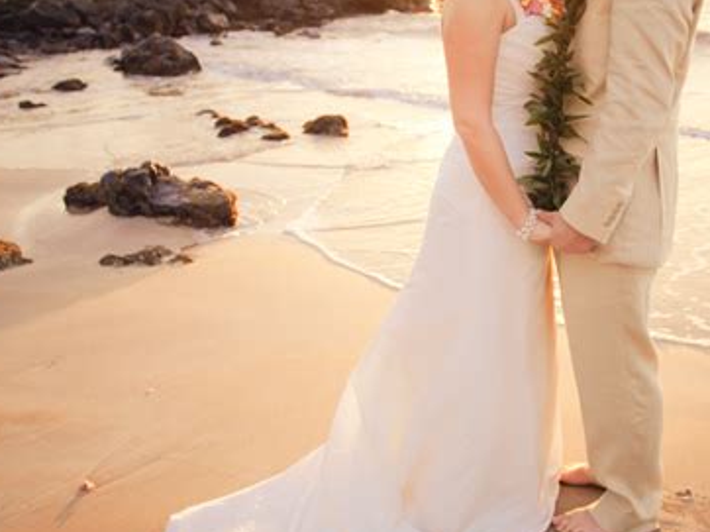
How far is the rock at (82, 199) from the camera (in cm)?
783.6
